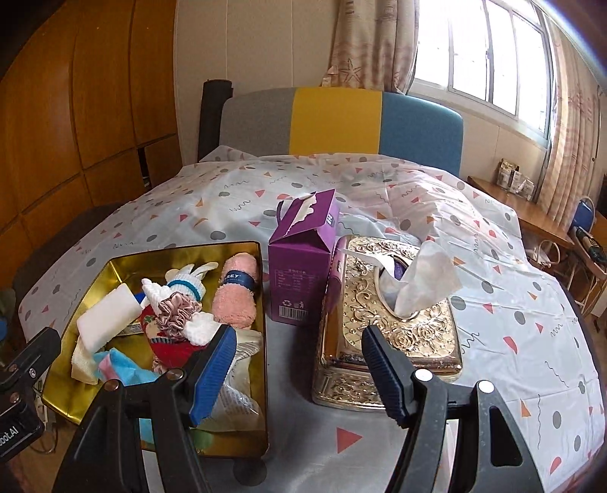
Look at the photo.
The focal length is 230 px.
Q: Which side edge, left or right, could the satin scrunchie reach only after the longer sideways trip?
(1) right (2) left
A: (1)
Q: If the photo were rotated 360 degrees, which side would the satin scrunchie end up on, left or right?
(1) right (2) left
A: (2)
